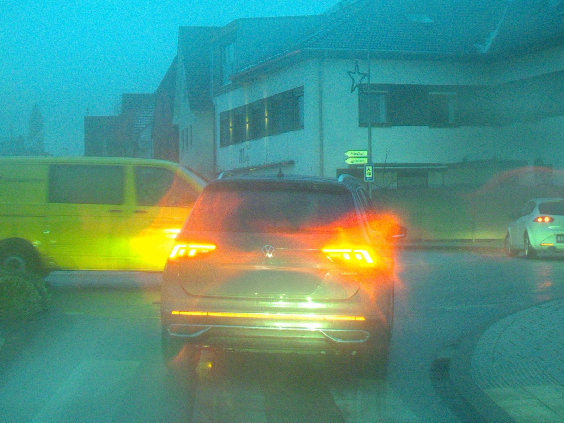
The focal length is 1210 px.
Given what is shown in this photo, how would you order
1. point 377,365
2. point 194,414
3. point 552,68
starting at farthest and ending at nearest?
1. point 552,68
2. point 377,365
3. point 194,414

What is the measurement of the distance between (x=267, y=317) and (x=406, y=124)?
40.5 m

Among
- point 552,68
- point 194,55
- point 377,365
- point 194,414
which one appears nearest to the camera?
point 194,414

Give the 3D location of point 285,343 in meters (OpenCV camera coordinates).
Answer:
(0.03, 0.95, 8.81)

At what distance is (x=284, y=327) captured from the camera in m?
8.82

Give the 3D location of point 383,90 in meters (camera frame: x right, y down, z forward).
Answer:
(4.08, -4.84, 48.58)

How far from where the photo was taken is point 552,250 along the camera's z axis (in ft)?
89.8

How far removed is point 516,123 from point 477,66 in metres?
2.85

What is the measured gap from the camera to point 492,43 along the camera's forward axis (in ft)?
165

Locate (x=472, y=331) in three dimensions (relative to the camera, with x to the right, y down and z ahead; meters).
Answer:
(2.17, 1.35, 13.77)

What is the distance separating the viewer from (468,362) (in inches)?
433

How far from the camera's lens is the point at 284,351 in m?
8.85

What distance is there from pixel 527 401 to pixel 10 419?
12.0 ft

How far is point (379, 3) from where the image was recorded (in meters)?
53.0

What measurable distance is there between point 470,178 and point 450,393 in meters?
40.7

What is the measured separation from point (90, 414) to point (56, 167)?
32.8 feet

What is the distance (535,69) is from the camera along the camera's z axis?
1864 inches

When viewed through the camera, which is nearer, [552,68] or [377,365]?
[377,365]

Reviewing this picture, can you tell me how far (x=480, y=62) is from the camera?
49711 mm

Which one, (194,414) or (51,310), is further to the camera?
(51,310)

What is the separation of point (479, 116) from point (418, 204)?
7.78 m

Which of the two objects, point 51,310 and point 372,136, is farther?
point 372,136

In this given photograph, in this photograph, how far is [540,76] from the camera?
46.9 m
